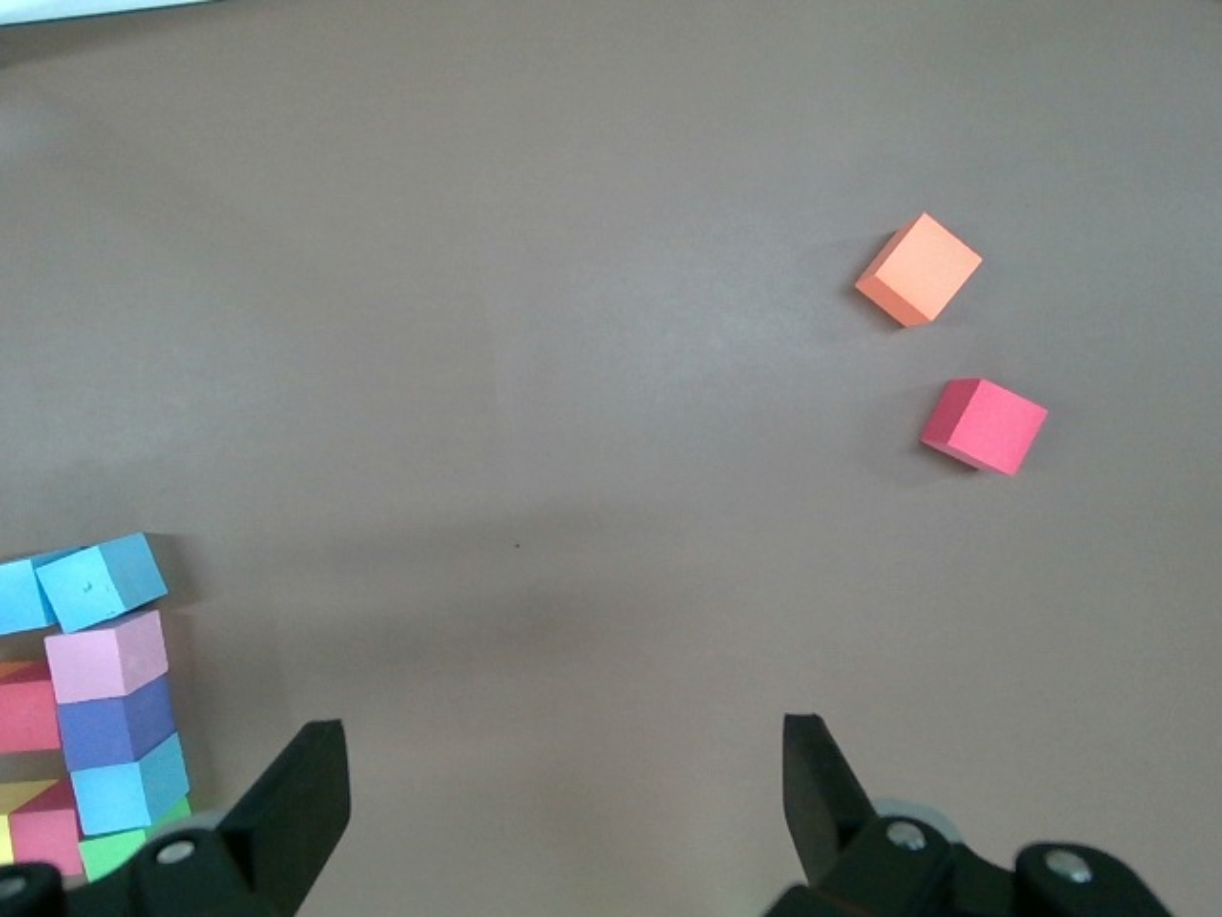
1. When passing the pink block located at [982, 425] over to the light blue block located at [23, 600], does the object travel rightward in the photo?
No.
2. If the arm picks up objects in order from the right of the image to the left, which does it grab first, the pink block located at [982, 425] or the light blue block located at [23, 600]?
The pink block.
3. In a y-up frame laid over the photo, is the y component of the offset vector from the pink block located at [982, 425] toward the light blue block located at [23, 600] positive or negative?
Negative.
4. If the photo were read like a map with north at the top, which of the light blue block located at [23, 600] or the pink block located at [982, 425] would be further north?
The pink block.
